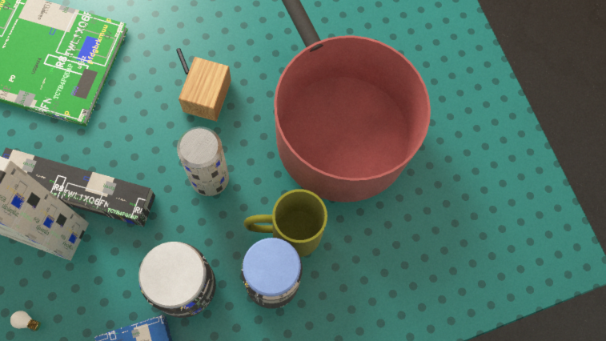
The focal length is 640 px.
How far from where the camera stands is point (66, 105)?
89.7 centimetres

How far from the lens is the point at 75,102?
2.948ft

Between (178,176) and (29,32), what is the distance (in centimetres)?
30.8

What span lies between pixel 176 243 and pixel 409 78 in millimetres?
372

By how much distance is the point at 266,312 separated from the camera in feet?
2.744

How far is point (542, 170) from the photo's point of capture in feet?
2.995

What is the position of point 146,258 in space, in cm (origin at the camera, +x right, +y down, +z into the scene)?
(-18.2, 10.2, 74.2)

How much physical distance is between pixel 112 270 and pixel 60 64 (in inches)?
12.09

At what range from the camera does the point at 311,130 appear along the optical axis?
0.912 m

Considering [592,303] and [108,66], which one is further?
[592,303]

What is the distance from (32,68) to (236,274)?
41.4 centimetres

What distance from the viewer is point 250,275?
0.718 m

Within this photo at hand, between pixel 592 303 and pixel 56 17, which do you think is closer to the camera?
pixel 56 17

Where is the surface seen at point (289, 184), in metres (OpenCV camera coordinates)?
(-0.019, 0.020, 0.891)

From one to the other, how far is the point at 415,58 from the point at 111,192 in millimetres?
481

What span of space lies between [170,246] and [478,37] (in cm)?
56.5

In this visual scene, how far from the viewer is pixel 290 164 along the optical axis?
0.844 metres

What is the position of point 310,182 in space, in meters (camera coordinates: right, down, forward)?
(0.010, 0.016, 0.842)

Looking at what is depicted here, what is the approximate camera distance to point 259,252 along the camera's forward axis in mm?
727

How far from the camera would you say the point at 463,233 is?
34.63 inches
